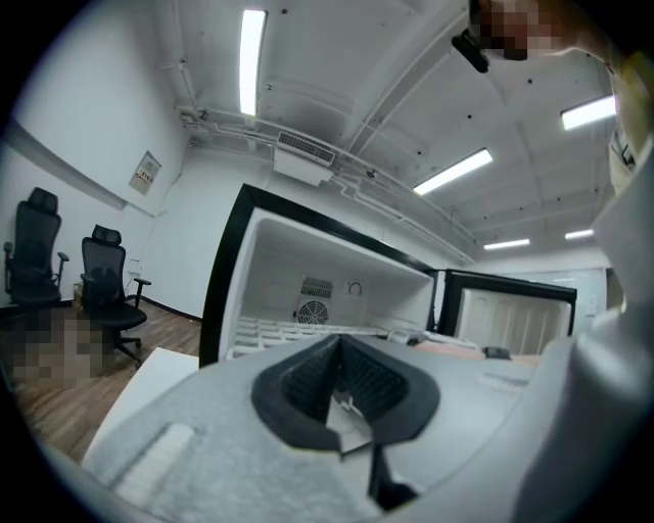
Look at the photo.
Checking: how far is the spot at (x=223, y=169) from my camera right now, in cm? About 223.5 cm.
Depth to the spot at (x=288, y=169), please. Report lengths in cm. About 235.2 cm.
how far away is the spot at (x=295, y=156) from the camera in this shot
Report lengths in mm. About 2057 mm.
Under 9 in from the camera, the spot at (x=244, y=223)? Yep.
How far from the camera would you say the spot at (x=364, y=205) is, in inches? About 123.6 in.
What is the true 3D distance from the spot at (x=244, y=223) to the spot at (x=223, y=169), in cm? About 324.1 cm.
